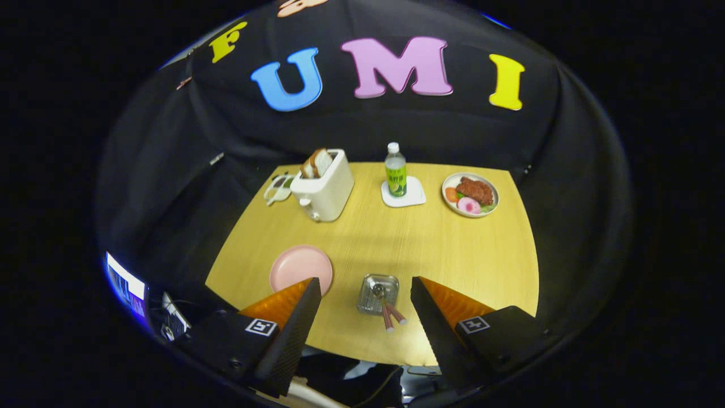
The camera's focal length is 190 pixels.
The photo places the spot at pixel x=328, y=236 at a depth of 57 centimeters.
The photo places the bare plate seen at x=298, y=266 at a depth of 50 centimeters.
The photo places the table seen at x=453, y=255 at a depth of 44 centimeters.
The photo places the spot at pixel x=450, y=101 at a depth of 49 centimeters.
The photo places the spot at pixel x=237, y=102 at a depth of 57 centimeters.
